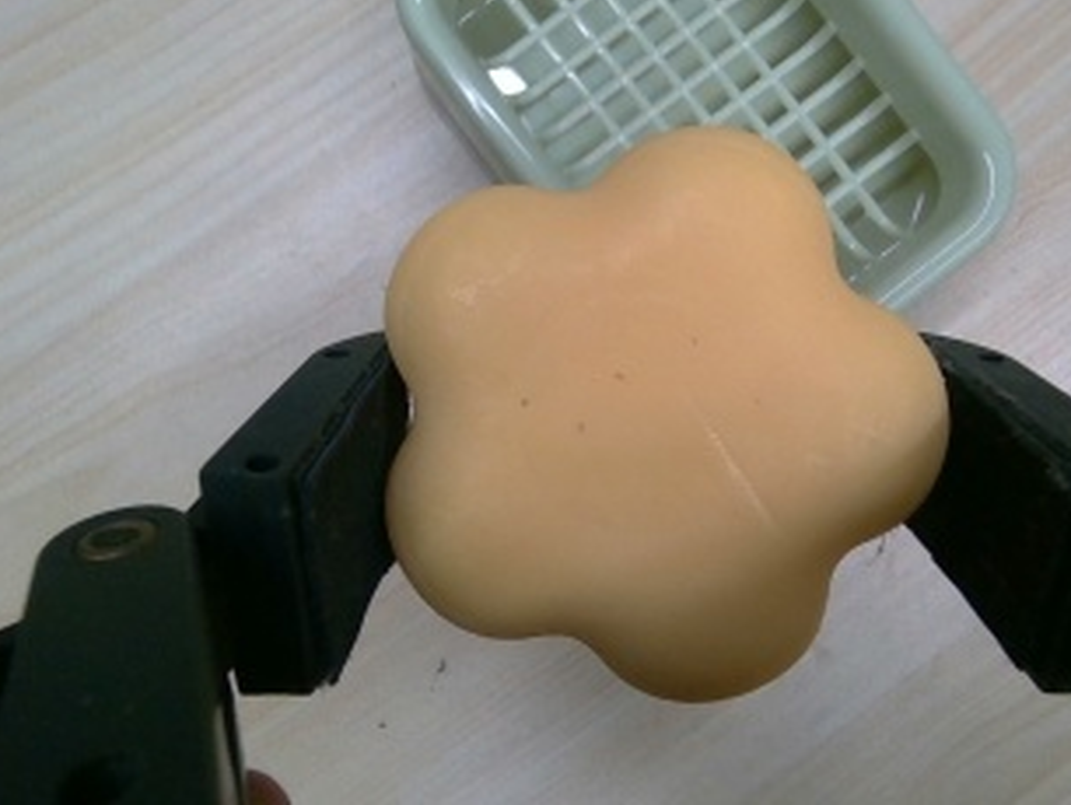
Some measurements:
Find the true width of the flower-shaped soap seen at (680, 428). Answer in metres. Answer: 0.057 metres
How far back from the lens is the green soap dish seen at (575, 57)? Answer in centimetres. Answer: 17.2 centimetres
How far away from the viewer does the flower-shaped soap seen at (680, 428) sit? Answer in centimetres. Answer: 7.8 centimetres
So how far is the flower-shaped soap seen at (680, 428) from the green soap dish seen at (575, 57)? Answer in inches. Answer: 4.9 inches
